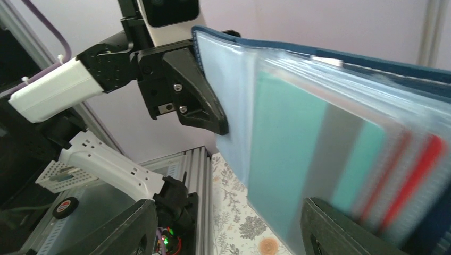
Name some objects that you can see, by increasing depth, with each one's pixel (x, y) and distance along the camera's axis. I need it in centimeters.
1. black round object: [65, 207]; 74.6 cm
2. white plastic basket: [57, 177]; 83.0 cm

